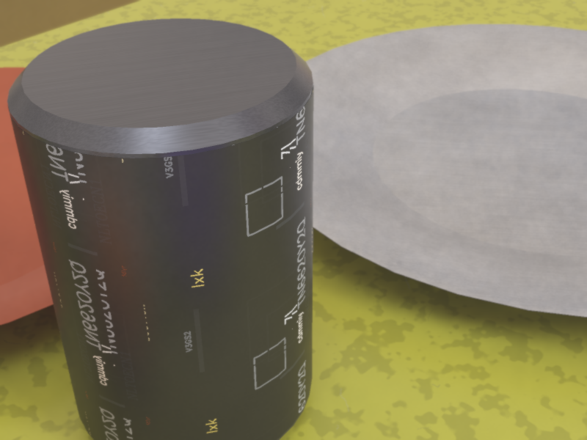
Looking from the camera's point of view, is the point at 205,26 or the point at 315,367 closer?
the point at 205,26

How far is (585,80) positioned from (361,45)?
0.122 metres

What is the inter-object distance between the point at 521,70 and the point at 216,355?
303mm

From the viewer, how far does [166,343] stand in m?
0.196

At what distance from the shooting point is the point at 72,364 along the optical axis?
220 millimetres

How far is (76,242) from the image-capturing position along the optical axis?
0.608ft

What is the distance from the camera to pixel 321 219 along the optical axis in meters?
0.302

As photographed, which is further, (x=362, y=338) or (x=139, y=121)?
(x=362, y=338)

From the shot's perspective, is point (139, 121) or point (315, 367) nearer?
point (139, 121)

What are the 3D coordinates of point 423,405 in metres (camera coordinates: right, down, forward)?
(0.041, 0.058, 0.249)

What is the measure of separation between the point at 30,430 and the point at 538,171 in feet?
0.782

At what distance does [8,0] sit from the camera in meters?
2.578

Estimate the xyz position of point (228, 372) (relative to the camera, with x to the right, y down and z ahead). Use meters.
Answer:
(-0.017, 0.039, 0.206)

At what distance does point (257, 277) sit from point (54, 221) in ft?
0.163

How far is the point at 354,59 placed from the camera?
1.425 ft

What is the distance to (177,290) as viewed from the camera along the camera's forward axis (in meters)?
0.187

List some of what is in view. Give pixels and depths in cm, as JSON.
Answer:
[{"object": "can", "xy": [175, 224], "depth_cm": 17.7}]

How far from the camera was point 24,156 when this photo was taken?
184mm
